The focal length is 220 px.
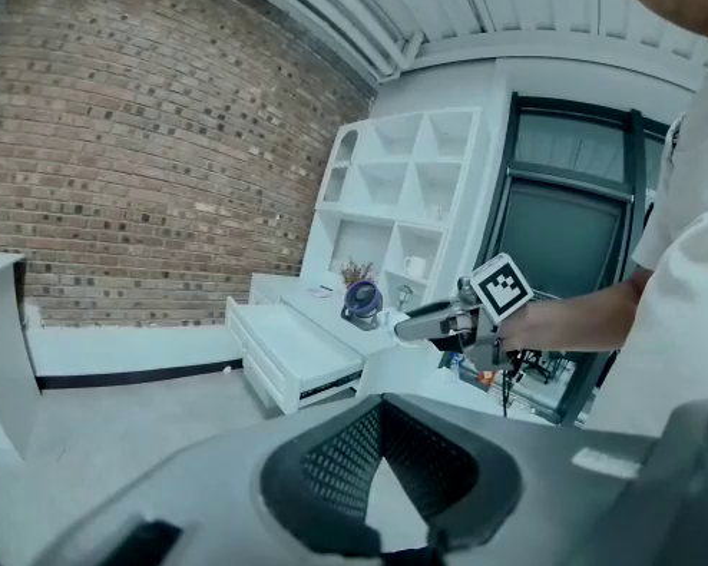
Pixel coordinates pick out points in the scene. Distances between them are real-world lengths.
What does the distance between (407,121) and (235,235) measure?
50.47 inches

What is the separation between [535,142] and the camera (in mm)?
1179

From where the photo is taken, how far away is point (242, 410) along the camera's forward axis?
44.44 inches

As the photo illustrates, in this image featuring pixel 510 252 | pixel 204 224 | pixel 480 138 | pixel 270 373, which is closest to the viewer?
pixel 270 373

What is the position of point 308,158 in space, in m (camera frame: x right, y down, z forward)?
(-0.343, -0.921, 1.478)

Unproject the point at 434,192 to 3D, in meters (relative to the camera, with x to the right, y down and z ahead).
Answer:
(0.468, -0.536, 1.169)

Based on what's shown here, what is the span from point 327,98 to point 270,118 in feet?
1.697

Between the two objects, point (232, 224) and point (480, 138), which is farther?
point (232, 224)

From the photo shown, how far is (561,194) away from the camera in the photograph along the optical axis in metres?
1.029

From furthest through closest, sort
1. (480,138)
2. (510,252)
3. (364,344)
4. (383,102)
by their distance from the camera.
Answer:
1. (383,102)
2. (510,252)
3. (480,138)
4. (364,344)

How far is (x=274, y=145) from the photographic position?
50.28 inches

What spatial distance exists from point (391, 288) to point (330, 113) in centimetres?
143.6

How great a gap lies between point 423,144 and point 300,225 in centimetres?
102.7

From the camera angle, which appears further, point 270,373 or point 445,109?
point 445,109

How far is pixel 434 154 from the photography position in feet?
3.663

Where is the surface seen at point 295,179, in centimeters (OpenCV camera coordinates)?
(-42.4, -74.3, 147.1)

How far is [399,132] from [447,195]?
0.571m

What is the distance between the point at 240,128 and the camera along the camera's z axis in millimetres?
1091

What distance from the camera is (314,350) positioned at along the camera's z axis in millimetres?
847

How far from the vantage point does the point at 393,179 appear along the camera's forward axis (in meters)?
1.343

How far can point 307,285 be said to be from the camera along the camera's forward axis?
54.96 inches

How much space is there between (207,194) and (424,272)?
51.35 inches

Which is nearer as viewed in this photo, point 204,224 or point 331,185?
point 204,224
